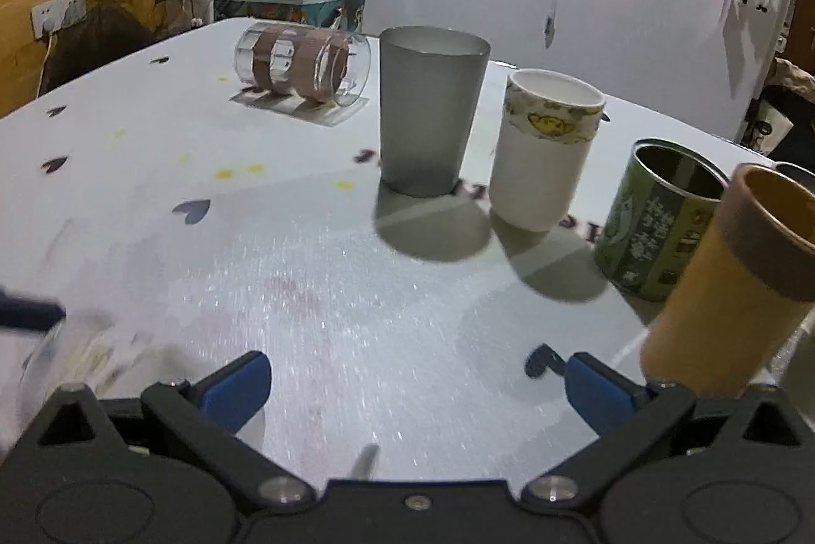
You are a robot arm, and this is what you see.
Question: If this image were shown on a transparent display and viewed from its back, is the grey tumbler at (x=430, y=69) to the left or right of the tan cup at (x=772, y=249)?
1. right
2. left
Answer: 1. right

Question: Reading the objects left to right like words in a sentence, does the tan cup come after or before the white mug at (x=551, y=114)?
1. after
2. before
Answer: 1. after

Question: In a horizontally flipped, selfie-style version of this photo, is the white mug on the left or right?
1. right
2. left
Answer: 2. left

